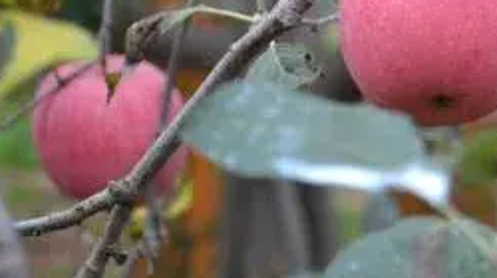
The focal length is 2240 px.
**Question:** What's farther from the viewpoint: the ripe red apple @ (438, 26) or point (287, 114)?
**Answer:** ripe red apple @ (438, 26)

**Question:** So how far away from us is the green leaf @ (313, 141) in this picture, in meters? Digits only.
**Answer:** 0.71

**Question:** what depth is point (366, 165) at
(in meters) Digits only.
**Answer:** 0.70

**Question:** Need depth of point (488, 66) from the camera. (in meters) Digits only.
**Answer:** 0.92

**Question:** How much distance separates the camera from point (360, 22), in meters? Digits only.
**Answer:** 0.93

